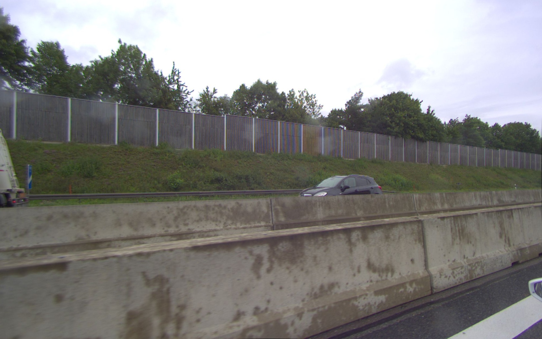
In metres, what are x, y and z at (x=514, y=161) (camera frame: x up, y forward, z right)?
(2.68, 79.22, 68.74)

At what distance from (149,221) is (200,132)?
2932 cm

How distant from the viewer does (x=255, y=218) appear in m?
6.85

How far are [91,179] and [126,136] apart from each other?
26.7 ft

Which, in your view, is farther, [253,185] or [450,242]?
[253,185]

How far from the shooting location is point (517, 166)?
249ft

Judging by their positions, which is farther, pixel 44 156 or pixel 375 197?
pixel 44 156

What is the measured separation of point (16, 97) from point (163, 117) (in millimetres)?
12601

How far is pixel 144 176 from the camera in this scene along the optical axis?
25.1m

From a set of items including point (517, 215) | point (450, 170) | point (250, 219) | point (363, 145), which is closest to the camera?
point (517, 215)

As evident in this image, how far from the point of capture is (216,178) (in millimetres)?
28222

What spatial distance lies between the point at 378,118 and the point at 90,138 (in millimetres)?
44257

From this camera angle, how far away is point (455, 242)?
395cm

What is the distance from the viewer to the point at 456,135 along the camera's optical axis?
218 ft

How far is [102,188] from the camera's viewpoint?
72.7 feet

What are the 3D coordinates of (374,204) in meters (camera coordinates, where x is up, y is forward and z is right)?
(-1.04, 9.09, 3.31)

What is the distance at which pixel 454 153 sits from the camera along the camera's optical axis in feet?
207

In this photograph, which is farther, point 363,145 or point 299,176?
point 363,145

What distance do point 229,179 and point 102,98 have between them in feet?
52.9

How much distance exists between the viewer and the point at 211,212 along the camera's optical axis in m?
6.37

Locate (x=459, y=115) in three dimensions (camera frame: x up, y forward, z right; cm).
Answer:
(1354, 7017, 4713)

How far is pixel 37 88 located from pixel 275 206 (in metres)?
33.5

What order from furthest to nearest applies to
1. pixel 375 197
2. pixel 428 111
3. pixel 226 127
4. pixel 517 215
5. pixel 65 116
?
pixel 428 111
pixel 226 127
pixel 65 116
pixel 375 197
pixel 517 215
